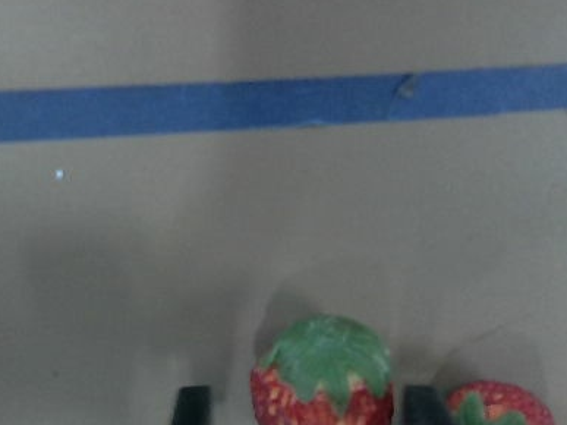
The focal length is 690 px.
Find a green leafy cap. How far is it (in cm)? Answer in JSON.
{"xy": [328, 352], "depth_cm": 14.0}
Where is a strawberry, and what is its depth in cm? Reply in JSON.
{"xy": [323, 389], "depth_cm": 13.8}
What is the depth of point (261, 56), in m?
0.13
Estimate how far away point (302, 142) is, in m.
0.14
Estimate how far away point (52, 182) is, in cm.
13.6
